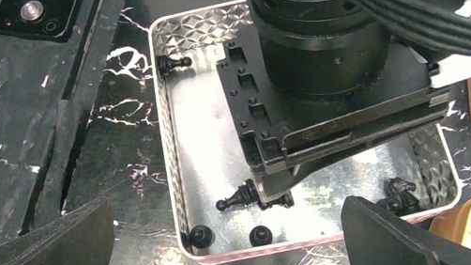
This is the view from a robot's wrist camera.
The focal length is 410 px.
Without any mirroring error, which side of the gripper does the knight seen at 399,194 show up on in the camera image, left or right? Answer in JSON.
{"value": "right"}
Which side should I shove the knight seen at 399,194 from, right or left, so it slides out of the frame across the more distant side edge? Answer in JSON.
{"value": "right"}
